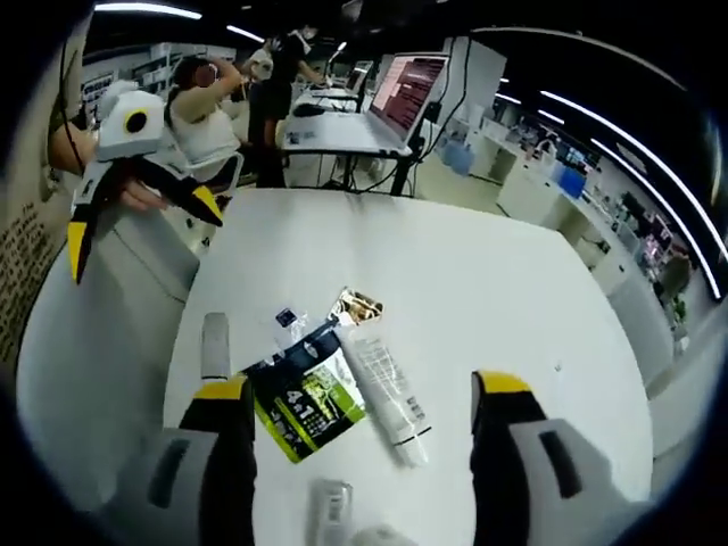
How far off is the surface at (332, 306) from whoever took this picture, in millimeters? The camera is 316 mm from the surface at (332, 306).
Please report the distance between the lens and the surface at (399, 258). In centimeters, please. Approximately 40.9 cm.
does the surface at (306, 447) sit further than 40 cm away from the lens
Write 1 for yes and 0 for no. 0
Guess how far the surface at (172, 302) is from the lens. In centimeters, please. Somewhere near 25.8 cm.
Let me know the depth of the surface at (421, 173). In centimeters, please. It's 265.0 cm away.
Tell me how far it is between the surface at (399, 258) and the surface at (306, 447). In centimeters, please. ~32.2 cm
